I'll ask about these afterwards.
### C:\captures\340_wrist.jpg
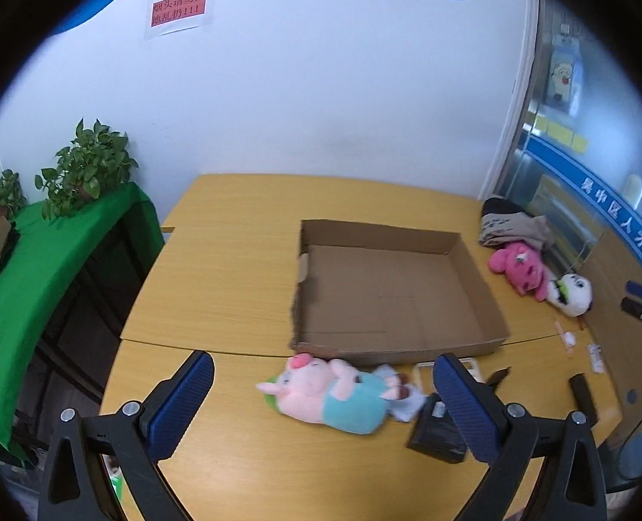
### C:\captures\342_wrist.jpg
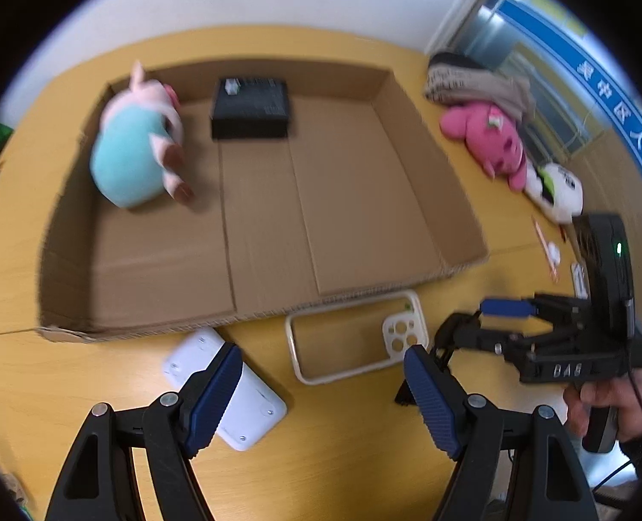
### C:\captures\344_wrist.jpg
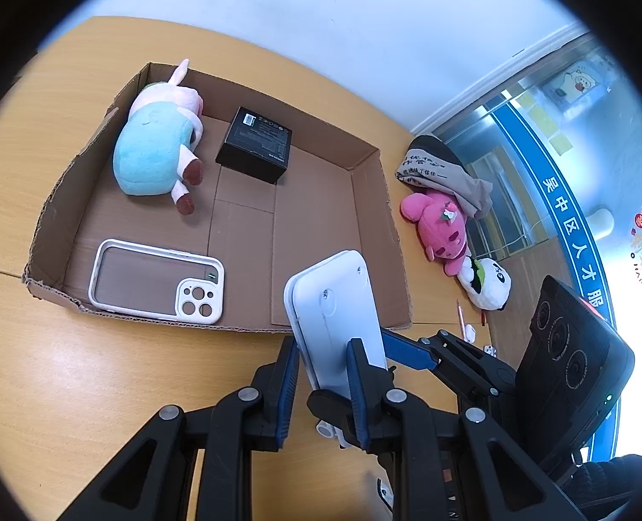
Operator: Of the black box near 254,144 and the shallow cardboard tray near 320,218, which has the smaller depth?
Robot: The black box.
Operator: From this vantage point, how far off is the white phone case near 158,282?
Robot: 9.3 in.
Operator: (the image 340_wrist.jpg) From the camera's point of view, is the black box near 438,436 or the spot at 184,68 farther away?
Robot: The spot at 184,68.
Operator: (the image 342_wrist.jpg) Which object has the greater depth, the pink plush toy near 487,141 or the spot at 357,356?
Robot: The pink plush toy near 487,141.
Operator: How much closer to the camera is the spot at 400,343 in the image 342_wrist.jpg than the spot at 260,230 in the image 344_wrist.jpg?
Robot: 3.2 in.
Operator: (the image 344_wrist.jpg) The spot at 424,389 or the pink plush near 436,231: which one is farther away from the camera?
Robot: The pink plush near 436,231.
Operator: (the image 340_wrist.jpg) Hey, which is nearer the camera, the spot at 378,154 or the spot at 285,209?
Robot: The spot at 285,209.
